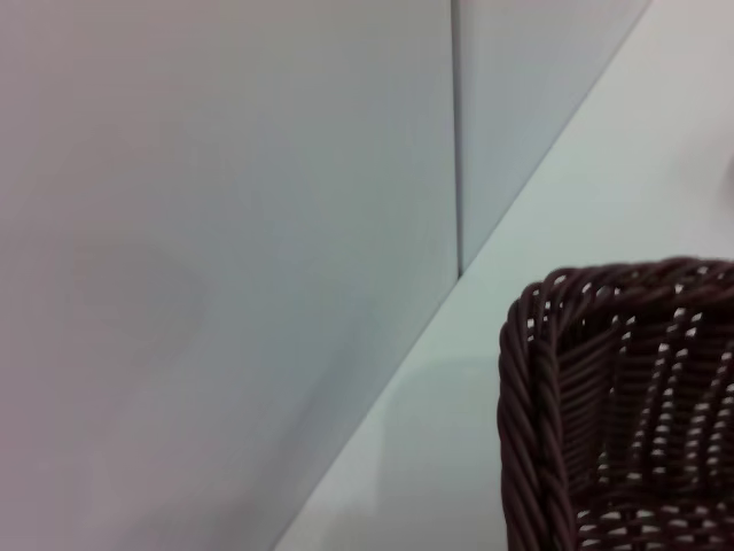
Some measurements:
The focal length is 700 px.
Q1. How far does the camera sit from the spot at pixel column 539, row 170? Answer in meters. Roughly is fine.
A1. ~0.42 meters

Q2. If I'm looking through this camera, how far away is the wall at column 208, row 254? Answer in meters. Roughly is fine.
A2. ~0.19 meters

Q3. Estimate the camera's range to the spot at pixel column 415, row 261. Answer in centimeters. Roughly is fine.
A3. ~31 centimeters

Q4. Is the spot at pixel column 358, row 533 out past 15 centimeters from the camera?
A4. Yes

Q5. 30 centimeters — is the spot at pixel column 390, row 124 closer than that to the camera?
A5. Yes

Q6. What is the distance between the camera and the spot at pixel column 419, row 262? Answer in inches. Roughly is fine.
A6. ~12 inches

